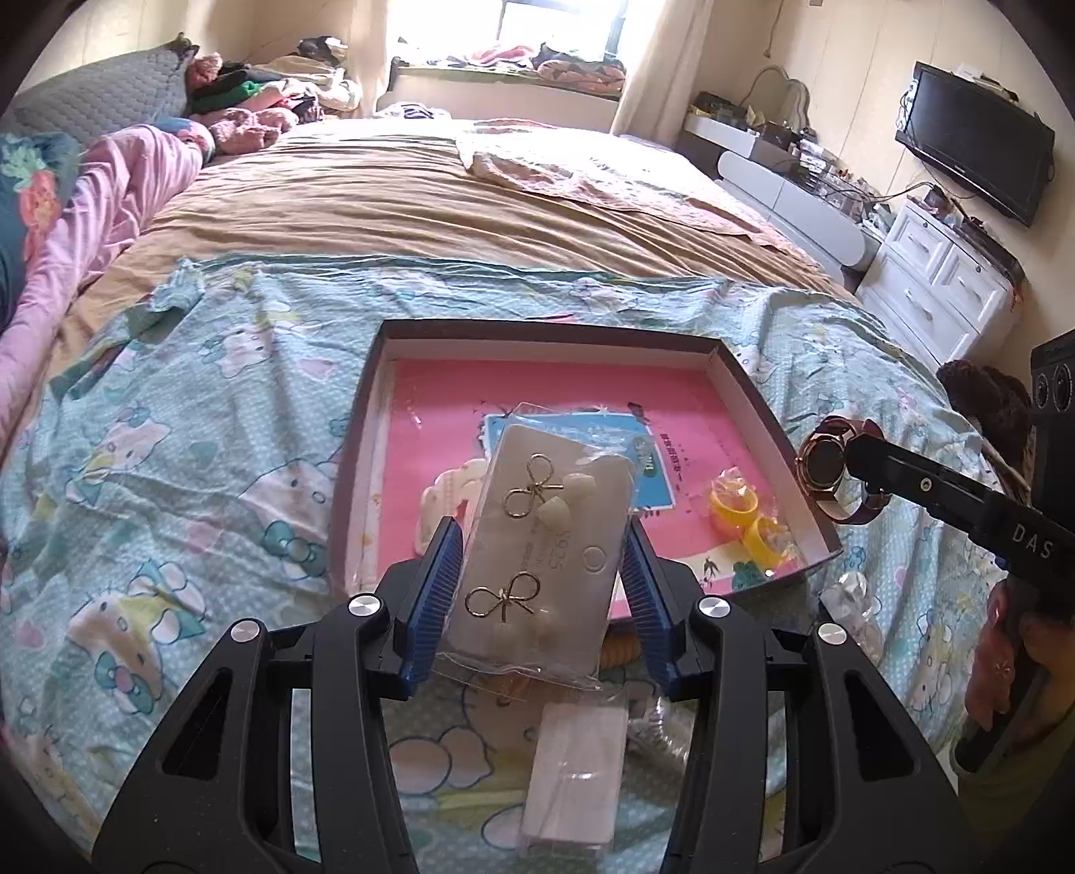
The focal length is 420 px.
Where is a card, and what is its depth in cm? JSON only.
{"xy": [548, 542], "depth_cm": 10.2}
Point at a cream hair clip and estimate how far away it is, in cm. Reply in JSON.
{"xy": [444, 501], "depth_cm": 21.0}
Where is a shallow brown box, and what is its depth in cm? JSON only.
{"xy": [551, 331], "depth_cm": 32.9}
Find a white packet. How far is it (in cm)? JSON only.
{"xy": [575, 767], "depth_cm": 13.5}
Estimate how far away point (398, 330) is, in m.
0.302
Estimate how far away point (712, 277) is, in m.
0.524
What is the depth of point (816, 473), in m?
0.169
